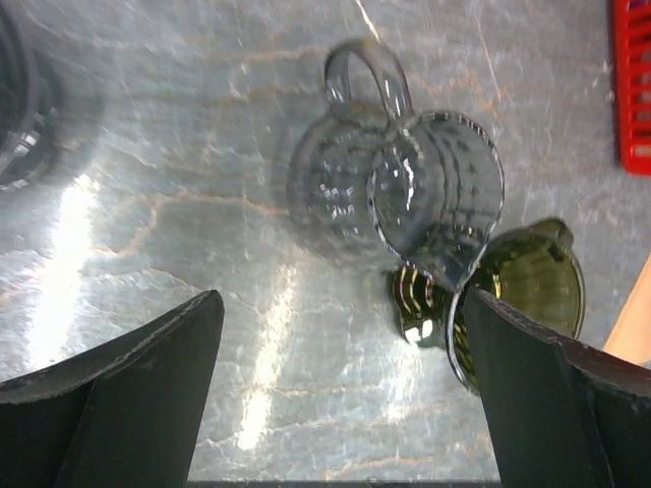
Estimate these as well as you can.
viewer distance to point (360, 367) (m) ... 0.31
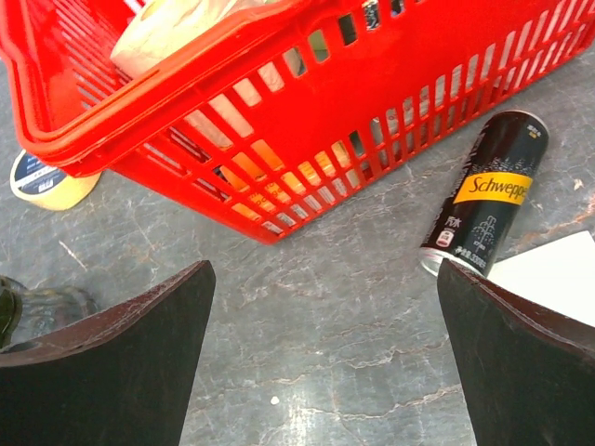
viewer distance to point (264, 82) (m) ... 0.22
